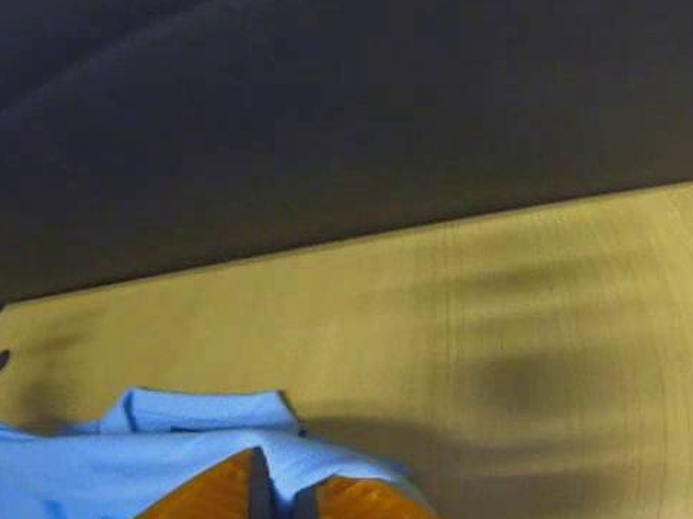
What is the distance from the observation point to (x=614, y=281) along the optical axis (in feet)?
0.83

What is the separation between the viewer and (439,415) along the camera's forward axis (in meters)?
0.24

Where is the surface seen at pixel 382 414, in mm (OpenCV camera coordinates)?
(24, 105, 250)

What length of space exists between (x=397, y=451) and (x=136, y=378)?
246 mm

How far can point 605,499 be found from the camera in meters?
0.16

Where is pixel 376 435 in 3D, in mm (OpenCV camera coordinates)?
(21, 117, 241)

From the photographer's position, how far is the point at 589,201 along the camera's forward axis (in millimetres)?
310

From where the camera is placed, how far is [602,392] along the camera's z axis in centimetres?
20.3

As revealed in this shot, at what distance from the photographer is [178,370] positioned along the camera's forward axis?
1.094 ft

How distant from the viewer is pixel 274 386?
293 mm

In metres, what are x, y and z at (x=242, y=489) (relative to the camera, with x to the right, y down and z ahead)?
(-0.027, 0.072, 0.103)

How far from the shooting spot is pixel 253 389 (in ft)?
0.97

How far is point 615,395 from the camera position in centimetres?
19.8
